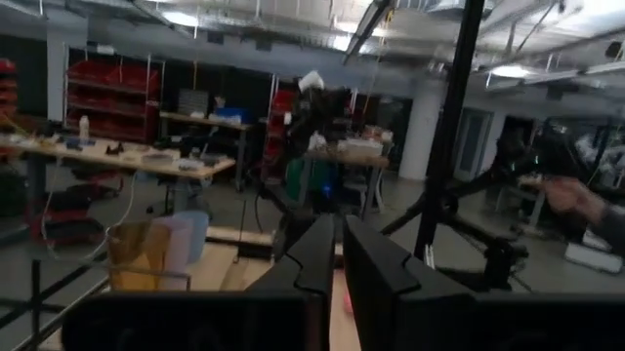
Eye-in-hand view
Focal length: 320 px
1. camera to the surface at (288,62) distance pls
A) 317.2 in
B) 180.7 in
B)
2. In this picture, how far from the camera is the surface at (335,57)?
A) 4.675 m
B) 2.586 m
A)
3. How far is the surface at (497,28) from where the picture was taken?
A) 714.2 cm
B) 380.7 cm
B)
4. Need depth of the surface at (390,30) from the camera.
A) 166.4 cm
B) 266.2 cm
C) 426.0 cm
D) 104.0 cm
C)
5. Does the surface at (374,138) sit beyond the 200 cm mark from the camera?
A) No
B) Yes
B)
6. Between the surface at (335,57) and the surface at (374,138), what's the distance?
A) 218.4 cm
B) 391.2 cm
A)
